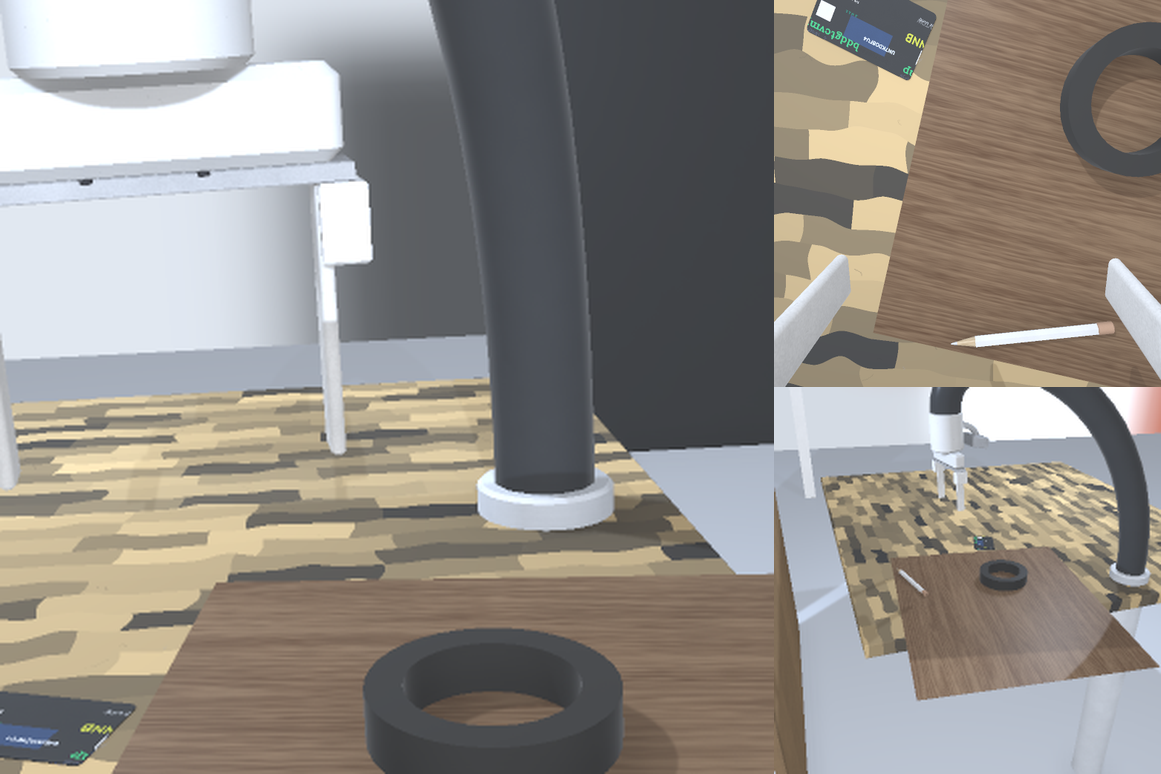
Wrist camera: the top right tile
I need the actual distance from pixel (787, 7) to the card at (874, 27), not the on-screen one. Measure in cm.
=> 6.6
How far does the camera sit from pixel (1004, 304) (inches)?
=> 11.8
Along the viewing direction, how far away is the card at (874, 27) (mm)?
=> 259
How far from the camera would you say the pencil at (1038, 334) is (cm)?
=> 29.4
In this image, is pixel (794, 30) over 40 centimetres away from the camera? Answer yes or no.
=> No.
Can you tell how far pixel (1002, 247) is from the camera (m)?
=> 0.289
